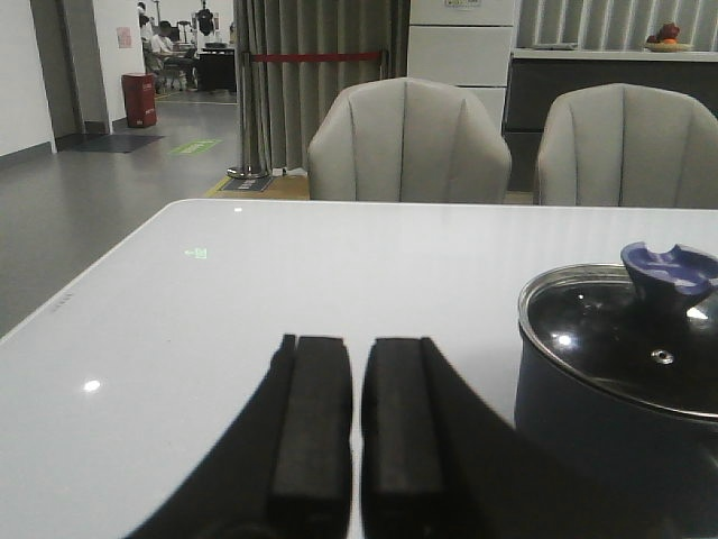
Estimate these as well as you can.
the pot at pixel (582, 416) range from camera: 0.313 metres
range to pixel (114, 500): 0.336 metres
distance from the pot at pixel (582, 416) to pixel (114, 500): 0.281 metres
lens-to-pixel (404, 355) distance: 0.106 metres
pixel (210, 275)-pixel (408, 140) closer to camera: pixel (210, 275)
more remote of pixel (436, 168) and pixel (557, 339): pixel (436, 168)
